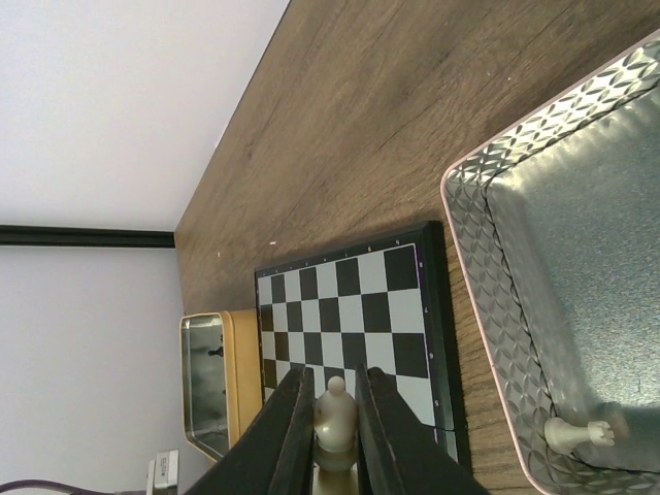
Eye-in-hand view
Do you know how far the fingertips are from the white pawn at (x=335, y=409)? Reply in plain English.
1.3 centimeters in a straight line.
